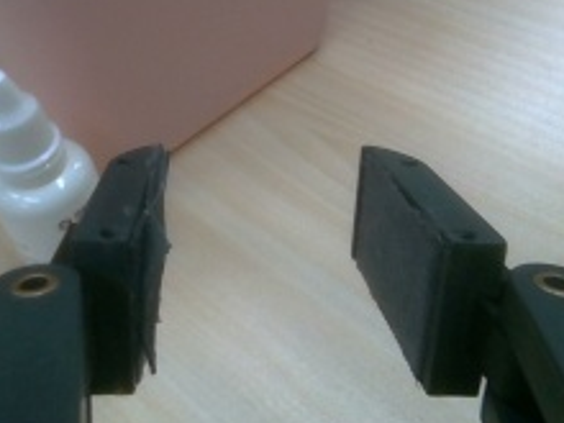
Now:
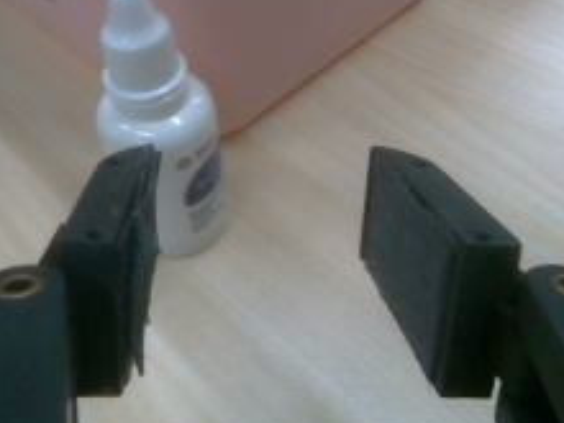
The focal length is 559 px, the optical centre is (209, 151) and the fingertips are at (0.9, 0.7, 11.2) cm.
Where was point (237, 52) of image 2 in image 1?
[127, 114]
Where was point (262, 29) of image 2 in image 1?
[149, 92]
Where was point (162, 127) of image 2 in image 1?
[46, 192]
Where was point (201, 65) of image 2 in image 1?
[84, 127]
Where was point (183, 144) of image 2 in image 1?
[63, 207]
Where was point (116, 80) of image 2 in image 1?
out of view
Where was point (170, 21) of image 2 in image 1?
[40, 100]
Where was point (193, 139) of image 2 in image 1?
[72, 202]
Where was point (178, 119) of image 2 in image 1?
[61, 182]
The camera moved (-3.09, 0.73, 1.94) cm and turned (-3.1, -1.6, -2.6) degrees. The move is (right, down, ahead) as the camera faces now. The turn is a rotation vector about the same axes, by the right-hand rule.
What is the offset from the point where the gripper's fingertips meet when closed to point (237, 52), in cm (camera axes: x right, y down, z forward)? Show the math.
In image 1: (127, 114)
Lens distortion: small
Corrected for the turn = (127, 114) rotated by (3.1, 1.6, 2.6) degrees = (145, 80)
Parallax in x = 145 - 237 = -92 px
Pixels from centre = 145 - 209 = -64 px
Depth = (focal length * move right - pixels from centre * move ahead) / parallax = (559 * (-3.09) - (-64) * 1.94) / (-92) = (-1727.31 - (-124.16)) / (-92) = -1603.15 / (-92) = 17.4 cm
Right of the camera = (x - centre x) * depth / focal length = (237 - 209) * 17.4 / 559 = 0.9 cm
Down from the camera = (y - centre y) * depth / focal length = (52 - 151) * 17.4 / 559 = -3.1 cm
Offset = (right, down, depth) - fingertips = (0.9, -3.1, 17.4) - (0.9, 0.7, 11.2) = (0.0, -3.8, 6.2) cm
Would closing now pinch that exact spot? no
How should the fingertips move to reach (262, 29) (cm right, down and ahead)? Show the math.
In image 1: (149, 92)
Lens distortion: small
Corrected for the turn = (149, 92) rotated by (3.1, 1.6, 2.6) degrees = (168, 59)
Parallax in x = 168 - 262 = -94 px
Pixels from centre = 168 - 209 = -41 px
Depth = (focal length * move right - pixels from centre * move ahead) / parallax = (559 * (-3.09) - (-41) * 1.94) / (-94) = (-1727.31 - (-79.54)) / (-94) = -1647.77 / (-94) = 17.5 cm
Right of the camera = (x - centre x) * depth / focal length = (262 - 209) * 17.5 / 559 = 1.7 cm
Down from the camera = (y - centre y) * depth / focal length = (29 - 151) * 17.5 / 559 = -3.8 cm
Offset = (right, down, depth) - fingertips = (1.7, -3.8, 17.5) - (0.9, 0.7, 11.2) = (0.8, -4.5, 6.3) cm
Would closing now pinch that exact spot? no
